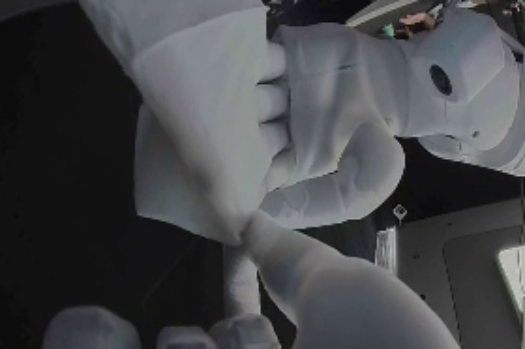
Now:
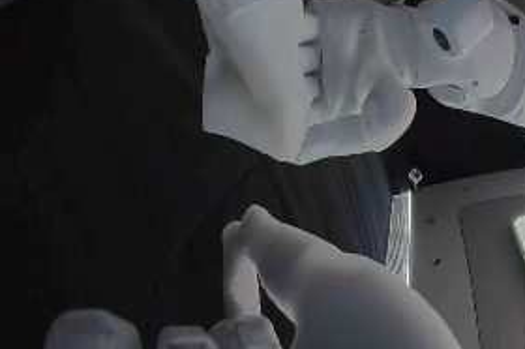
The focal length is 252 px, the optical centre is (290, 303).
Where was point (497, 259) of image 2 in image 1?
[483, 295]
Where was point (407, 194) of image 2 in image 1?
[392, 230]
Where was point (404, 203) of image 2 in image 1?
[388, 239]
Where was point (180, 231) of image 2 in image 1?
[153, 277]
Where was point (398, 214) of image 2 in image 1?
[383, 250]
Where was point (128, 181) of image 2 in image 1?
[98, 221]
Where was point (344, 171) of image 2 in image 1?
hidden
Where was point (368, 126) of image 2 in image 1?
[343, 191]
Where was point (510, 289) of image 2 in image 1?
[497, 325]
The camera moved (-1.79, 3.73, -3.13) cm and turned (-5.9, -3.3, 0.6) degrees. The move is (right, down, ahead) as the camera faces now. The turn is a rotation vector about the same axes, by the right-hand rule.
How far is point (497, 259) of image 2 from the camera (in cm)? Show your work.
In image 1: (483, 295)
Lens distortion: too large to triangulate
Depth by eye ≈ 146.8 cm
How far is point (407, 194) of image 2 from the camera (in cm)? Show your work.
In image 1: (392, 230)
Lens distortion: too large to triangulate
Depth by eye ≈ 268.1 cm
